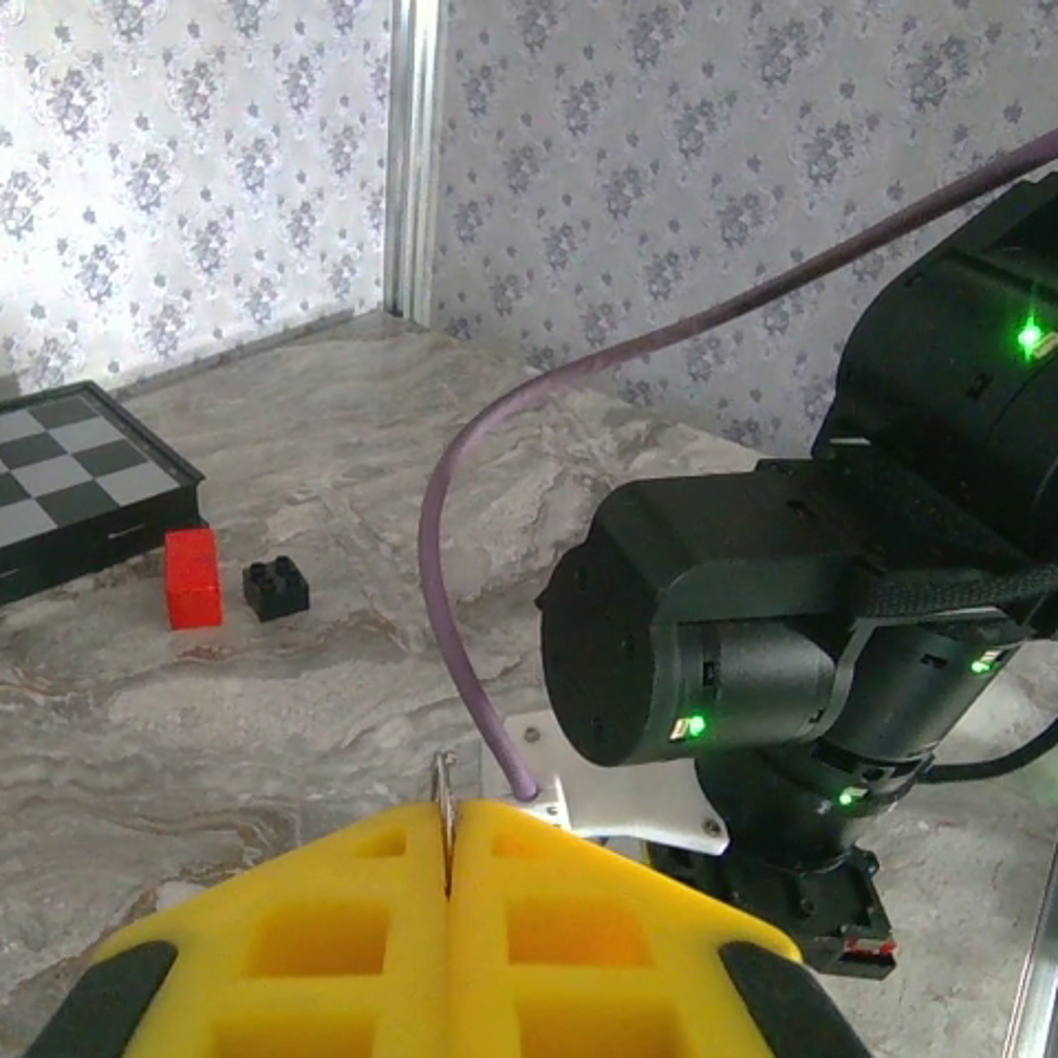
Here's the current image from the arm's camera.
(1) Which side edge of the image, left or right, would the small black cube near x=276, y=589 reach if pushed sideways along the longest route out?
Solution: Right
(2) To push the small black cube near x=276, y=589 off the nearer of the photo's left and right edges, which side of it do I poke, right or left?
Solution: Right
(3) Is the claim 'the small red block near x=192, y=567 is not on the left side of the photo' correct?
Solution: No
